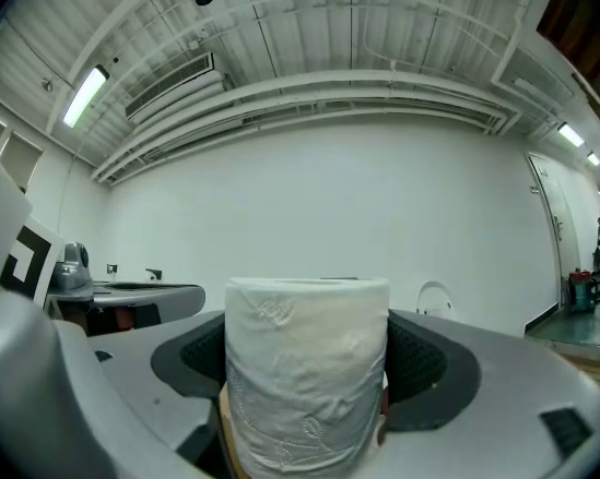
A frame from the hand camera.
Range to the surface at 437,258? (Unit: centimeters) Looks like 107.5 cm.
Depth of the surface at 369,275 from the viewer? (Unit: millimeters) That's 1145 mm.
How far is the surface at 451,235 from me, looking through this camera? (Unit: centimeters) Maybe 108.0 cm.
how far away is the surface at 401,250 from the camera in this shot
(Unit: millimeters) The camera is 1139 mm from the surface at 401,250.
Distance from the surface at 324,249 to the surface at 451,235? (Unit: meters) Close to 1.099 m.
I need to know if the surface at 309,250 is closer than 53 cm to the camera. No.
